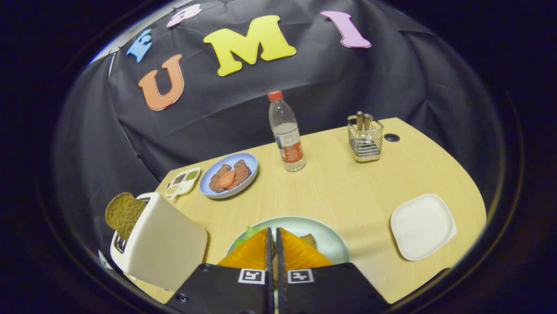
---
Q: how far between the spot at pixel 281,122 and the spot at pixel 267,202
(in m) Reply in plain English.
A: 0.214 metres or so.
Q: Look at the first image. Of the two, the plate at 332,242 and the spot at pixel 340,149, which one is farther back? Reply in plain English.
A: It would be the spot at pixel 340,149.
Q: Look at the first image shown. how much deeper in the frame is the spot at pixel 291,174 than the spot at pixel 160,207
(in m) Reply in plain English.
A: Around 0.232 metres deeper.
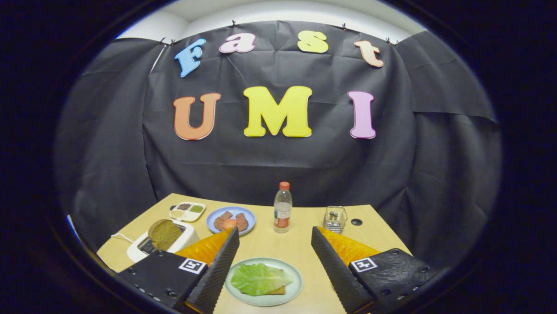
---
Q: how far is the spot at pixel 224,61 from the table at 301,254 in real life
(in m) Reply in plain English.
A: I'd say 1.151 metres.
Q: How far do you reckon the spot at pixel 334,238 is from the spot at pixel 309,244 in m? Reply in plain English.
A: It's about 0.432 metres.
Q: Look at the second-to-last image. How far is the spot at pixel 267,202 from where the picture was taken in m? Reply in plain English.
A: About 0.335 metres.
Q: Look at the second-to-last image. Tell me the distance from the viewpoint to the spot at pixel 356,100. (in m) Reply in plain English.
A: 0.607 metres.
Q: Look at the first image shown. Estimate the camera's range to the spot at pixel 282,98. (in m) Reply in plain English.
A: It's roughly 0.310 metres from the lens.
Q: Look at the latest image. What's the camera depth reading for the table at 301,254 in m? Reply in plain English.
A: About 0.386 metres from the camera.
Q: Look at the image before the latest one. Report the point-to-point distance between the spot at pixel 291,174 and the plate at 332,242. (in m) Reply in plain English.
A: Somewhere around 0.242 metres.
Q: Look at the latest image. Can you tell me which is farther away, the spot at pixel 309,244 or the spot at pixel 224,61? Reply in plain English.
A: The spot at pixel 224,61 is farther.
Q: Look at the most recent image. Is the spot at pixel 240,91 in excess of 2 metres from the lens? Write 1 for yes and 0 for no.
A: 0
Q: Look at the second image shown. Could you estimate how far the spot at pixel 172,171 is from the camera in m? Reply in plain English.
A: Estimated at 0.797 metres.
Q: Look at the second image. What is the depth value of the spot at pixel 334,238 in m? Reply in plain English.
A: Roughly 0.105 metres.
